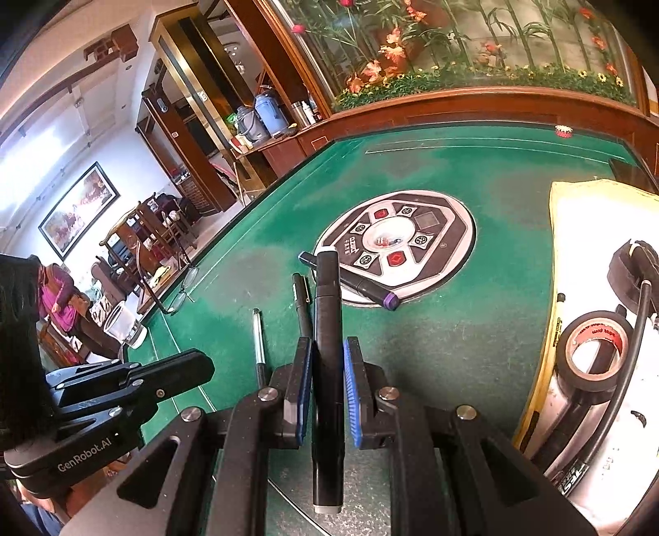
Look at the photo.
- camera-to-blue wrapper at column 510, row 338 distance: Blue wrapper not found.
